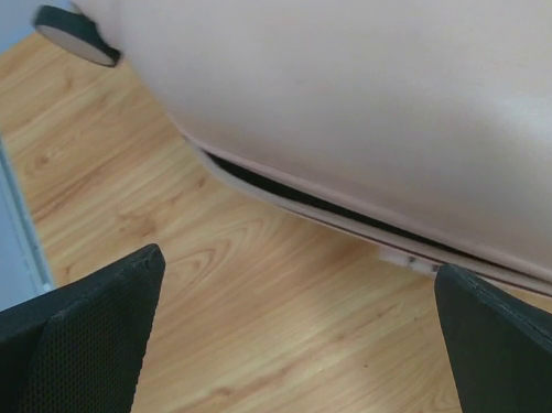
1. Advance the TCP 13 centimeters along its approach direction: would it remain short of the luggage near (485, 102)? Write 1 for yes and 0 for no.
0
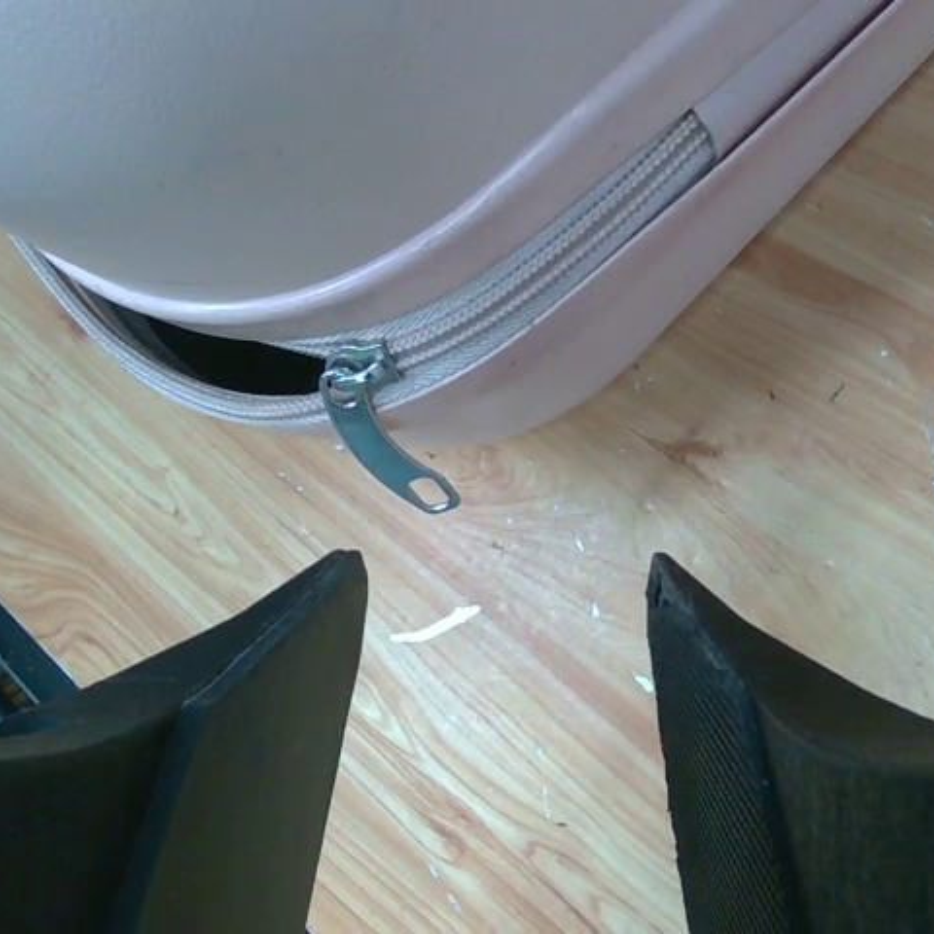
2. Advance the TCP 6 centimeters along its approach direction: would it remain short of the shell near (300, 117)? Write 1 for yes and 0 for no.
0
